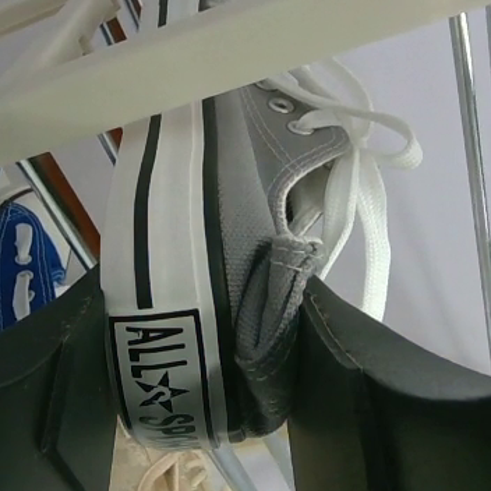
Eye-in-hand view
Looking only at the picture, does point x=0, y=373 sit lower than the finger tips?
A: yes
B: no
A
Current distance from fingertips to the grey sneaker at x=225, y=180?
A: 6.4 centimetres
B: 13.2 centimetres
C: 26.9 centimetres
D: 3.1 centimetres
D
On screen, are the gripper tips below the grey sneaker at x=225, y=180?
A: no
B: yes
B
